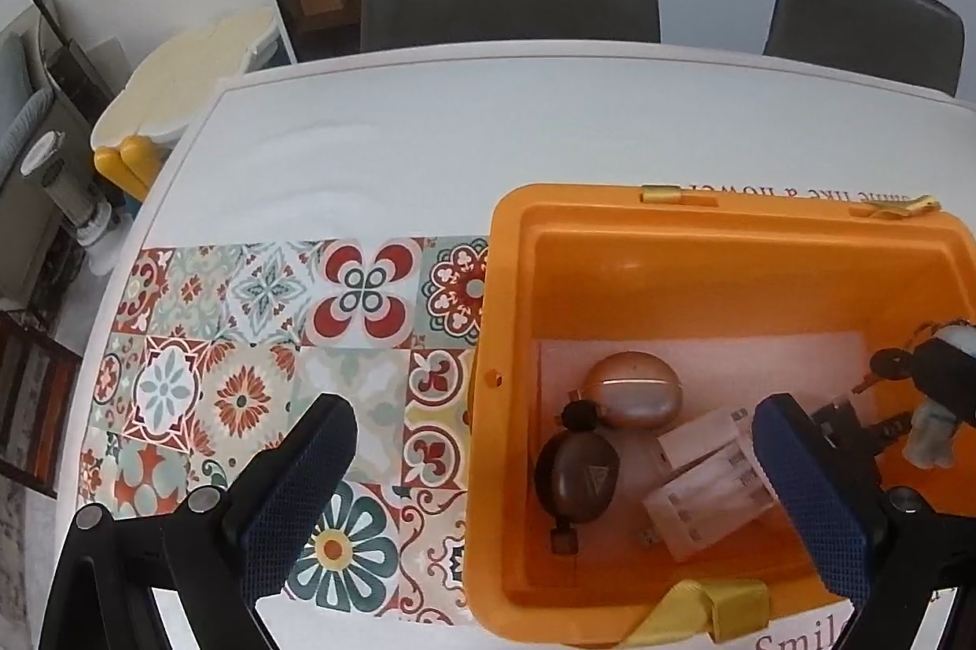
Query: Is the rose-gold oval case at pixel (631, 383) more than 1.6 inches wide, edge to edge?
Result: yes
Query: The rose-gold oval case at pixel (631, 383) — depth (inches)?
Result: 11.2 inches
Query: depth from camera for the tiled runner
Give it in inches.
Result: 12.8 inches
Query: Measure the straight-line distance from the rose-gold oval case at pixel (631, 383) to the tiled runner at pixel (244, 357). Give it in inches.
Result: 11.7 inches
Query: For the white table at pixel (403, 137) and the dark brown oval case at pixel (577, 475), which is farther from the camera?
Result: the white table
